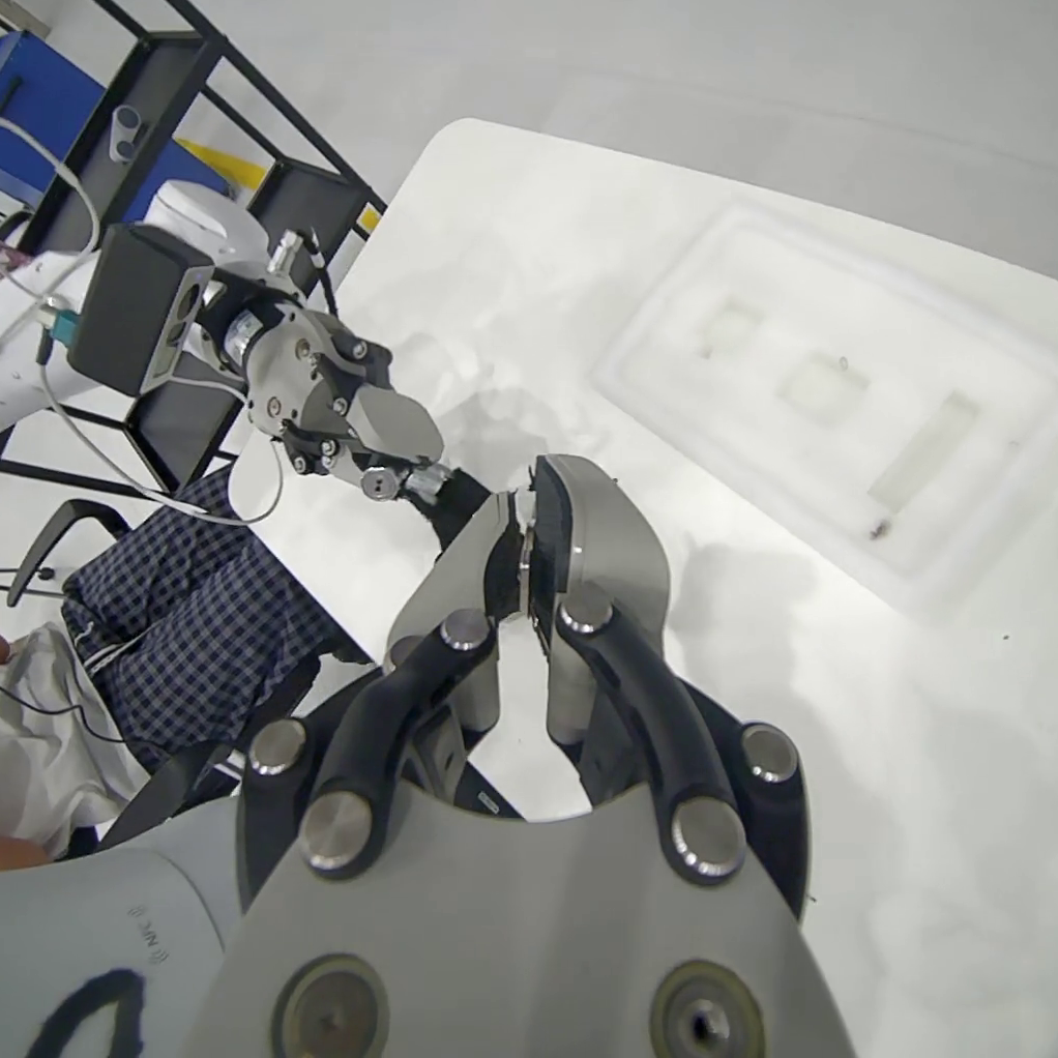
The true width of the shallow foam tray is 221 millimetres.
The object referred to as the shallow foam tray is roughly 341 millimetres long.
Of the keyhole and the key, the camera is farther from the keyhole.
